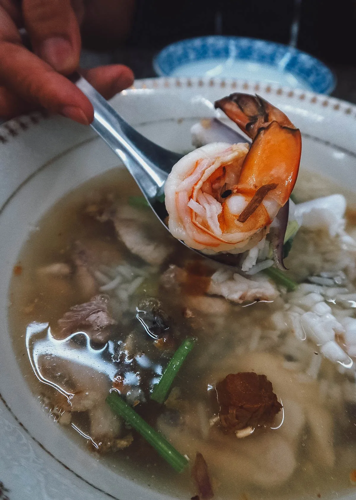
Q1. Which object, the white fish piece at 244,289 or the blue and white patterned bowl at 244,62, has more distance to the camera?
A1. The blue and white patterned bowl

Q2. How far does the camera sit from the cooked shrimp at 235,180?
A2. 196 mm

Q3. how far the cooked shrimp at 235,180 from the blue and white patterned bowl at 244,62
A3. 239 mm

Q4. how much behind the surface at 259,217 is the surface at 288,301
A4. 32 mm

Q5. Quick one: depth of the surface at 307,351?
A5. 201 mm

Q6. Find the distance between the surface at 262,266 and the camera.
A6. 213 mm

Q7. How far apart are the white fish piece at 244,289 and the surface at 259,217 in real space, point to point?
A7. 40 mm

